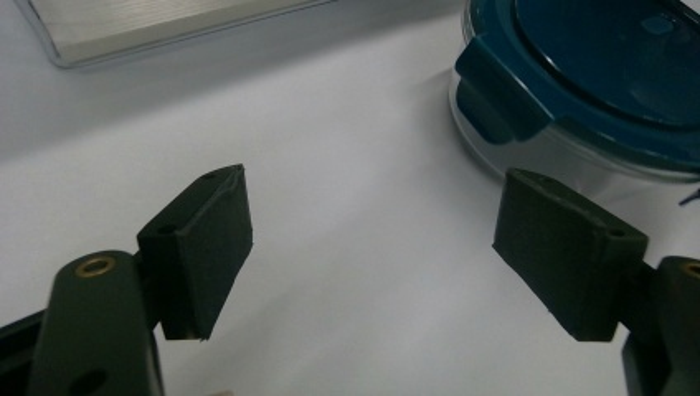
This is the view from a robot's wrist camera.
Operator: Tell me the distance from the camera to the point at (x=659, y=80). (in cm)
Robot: approximately 16.0 cm
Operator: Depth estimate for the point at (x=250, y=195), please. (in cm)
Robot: approximately 17.2 cm
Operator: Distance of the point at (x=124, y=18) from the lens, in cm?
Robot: approximately 19.7 cm
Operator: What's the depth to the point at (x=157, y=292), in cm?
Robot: approximately 7.2 cm
